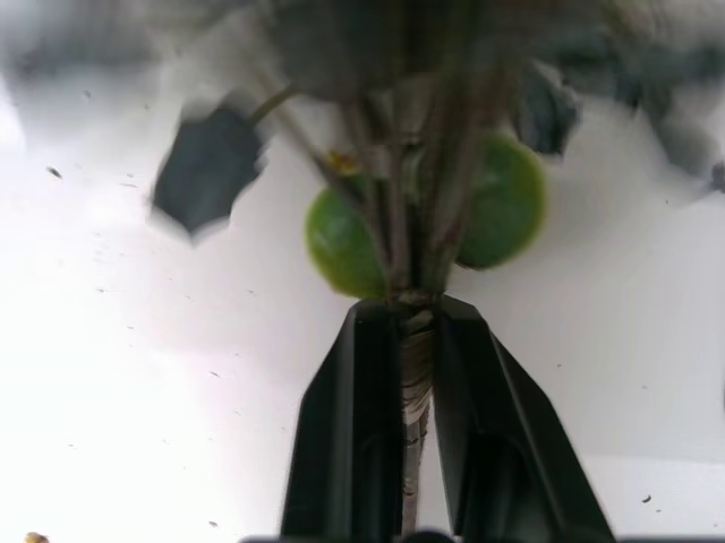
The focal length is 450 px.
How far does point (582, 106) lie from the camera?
9.4 cm

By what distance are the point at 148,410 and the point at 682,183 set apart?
0.511ft

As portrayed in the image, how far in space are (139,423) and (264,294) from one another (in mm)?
65

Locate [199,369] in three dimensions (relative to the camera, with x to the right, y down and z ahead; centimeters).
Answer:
(-4.6, 2.7, 12.6)

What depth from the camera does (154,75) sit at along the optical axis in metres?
0.09

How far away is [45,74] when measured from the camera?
0.302ft

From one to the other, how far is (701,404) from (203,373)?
0.15 metres

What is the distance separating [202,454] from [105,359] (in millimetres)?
42

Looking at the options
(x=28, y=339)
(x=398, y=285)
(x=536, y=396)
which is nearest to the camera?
(x=536, y=396)

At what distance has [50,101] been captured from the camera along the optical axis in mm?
95

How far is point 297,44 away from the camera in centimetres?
8.0

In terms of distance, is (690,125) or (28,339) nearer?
(690,125)

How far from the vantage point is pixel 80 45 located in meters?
0.09

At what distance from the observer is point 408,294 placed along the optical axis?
0.297 ft

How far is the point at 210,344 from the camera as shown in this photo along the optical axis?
12.2 cm

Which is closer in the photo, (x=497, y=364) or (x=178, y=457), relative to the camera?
(x=497, y=364)

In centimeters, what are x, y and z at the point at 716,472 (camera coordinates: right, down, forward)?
(11.7, 6.6, 14.5)

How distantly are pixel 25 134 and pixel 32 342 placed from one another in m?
0.06

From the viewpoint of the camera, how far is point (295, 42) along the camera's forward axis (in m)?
0.08

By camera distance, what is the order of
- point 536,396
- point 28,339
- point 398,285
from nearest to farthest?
1. point 536,396
2. point 398,285
3. point 28,339

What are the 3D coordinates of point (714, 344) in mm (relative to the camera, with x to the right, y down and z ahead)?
(98, 20, 123)

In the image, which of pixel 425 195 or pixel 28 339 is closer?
pixel 425 195
